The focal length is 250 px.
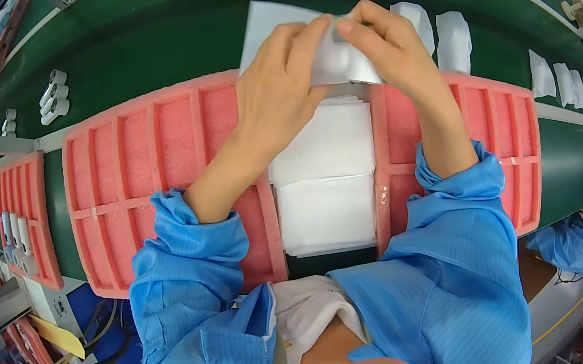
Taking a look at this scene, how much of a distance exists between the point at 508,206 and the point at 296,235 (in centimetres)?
45.2

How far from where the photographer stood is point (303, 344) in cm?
20.0

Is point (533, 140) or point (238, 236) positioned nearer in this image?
point (238, 236)

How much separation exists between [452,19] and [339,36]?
1.204 ft

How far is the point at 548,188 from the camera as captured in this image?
0.423m

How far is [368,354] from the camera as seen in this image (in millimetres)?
159

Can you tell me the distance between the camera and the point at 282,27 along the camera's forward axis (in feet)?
0.621

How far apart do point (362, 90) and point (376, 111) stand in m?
0.043

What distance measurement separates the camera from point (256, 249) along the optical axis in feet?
1.211

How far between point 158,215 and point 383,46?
0.302 meters

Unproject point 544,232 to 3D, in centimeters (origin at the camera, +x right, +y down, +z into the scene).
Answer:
(100.1, 22.7, 59.7)

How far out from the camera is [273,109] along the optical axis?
0.215 metres

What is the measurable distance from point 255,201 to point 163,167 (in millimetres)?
160

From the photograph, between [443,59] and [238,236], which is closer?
[238,236]

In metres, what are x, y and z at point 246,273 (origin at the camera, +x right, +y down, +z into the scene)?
(-0.073, 0.141, 0.365)

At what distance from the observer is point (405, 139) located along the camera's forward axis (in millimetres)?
368

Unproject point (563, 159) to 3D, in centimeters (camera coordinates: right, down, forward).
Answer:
(80.4, -6.2, 40.4)

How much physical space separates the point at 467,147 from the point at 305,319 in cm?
26.7

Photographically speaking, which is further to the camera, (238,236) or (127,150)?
(127,150)

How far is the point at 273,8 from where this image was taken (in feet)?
0.793

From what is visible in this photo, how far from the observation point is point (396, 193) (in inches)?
14.77
